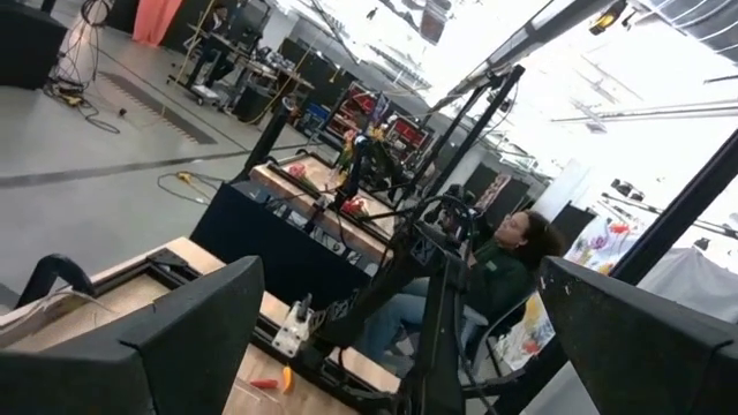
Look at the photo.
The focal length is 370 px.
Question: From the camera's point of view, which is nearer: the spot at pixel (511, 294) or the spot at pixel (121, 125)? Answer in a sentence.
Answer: Between the spot at pixel (121, 125) and the spot at pixel (511, 294), the nearer to the camera turns out to be the spot at pixel (511, 294).

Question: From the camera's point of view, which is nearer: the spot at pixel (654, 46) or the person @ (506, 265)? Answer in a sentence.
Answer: Between the person @ (506, 265) and the spot at pixel (654, 46), the nearer to the camera turns out to be the person @ (506, 265).

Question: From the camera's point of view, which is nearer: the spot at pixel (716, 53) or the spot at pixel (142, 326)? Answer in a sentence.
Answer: Between the spot at pixel (142, 326) and the spot at pixel (716, 53), the nearer to the camera turns out to be the spot at pixel (142, 326).

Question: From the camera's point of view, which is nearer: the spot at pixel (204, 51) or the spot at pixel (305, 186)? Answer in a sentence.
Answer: Between the spot at pixel (305, 186) and the spot at pixel (204, 51), the nearer to the camera turns out to be the spot at pixel (305, 186).

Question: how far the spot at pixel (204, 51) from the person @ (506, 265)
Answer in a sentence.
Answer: The straight-line distance between the spot at pixel (204, 51) and the person @ (506, 265) is 5.04m.

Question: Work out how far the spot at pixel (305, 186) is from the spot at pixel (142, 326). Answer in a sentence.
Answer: Going straight from the spot at pixel (305, 186) to the spot at pixel (142, 326) covers 1.86m.

